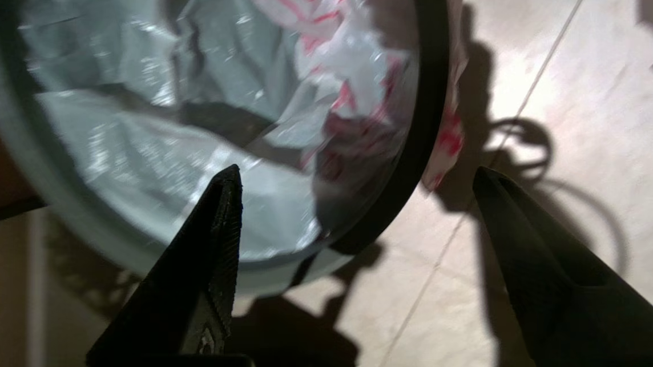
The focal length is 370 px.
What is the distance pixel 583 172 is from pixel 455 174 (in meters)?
0.131

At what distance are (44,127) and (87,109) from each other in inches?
0.92

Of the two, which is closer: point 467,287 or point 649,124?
point 649,124

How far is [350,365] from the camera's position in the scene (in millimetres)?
568

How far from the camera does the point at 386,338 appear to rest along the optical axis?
53.1 cm

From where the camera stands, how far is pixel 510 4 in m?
0.375

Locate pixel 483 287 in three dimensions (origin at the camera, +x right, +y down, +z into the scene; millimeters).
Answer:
(200, 132, 461)

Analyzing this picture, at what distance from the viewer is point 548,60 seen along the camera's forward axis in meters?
0.375

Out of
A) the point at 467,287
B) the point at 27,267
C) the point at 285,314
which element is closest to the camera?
the point at 467,287

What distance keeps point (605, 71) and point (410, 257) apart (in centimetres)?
29.5

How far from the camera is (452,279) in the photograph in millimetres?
472

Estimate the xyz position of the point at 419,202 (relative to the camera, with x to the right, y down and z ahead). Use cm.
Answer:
(11.7, 2.5, 46.2)

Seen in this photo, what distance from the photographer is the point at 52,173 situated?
0.207m

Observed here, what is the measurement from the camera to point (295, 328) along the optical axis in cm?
58.7

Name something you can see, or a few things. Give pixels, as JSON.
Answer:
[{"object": "new bag", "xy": [139, 156]}]

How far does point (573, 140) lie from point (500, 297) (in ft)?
0.677

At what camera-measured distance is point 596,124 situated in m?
0.374

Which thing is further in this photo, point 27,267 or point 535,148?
point 27,267
